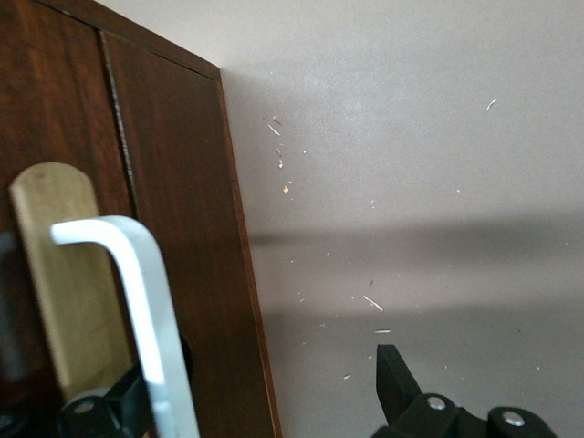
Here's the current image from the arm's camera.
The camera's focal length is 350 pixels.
Input: The white U-shaped handle at (129, 241), left or right of the fingertips, and how much? Give it in cm.
Output: left by 4.2 cm
Input: What's the image-vertical offset of the white U-shaped handle at (129, 241) from the gripper's line in the wrist camera? Give it in cm.
Output: up by 6.1 cm
